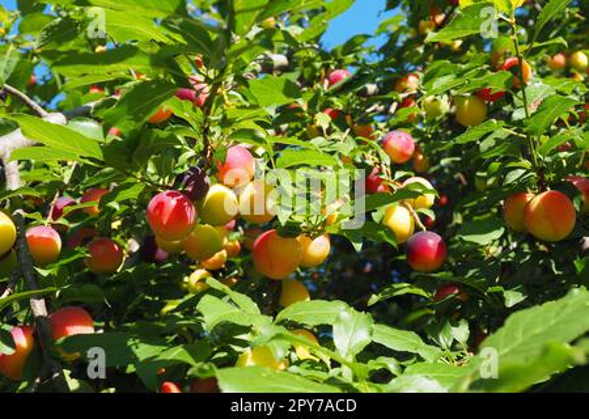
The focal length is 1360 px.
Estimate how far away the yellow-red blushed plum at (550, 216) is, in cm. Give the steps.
Opposite edges: (523, 215), (576, 215)
True span ≈ 3.4 cm
Span in the image = 576 − 523 = 53 px
Depth = focal length × true span ÷ span in the image = 1360 × 3.4 ÷ 53 = 87.2 cm
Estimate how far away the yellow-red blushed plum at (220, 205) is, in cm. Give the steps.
Opposite edges: (217, 183), (217, 226)
True span ≈ 2.6 cm
Span in the image = 226 − 183 = 43 px
Depth = focal length × true span ÷ span in the image = 1360 × 2.6 ÷ 43 = 82.2 cm
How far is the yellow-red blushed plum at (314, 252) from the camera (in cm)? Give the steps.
Opposite edges: (297, 239), (330, 239)
True span ≈ 2.1 cm
Span in the image = 330 − 297 = 33 px
Depth = focal length × true span ÷ span in the image = 1360 × 2.1 ÷ 33 = 86.5 cm
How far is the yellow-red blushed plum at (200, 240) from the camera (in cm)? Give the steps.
Opposite edges: (182, 242), (223, 242)
True span ≈ 2.7 cm
Span in the image = 223 − 182 = 41 px
Depth = focal length × true span ÷ span in the image = 1360 × 2.7 ÷ 41 = 89.6 cm
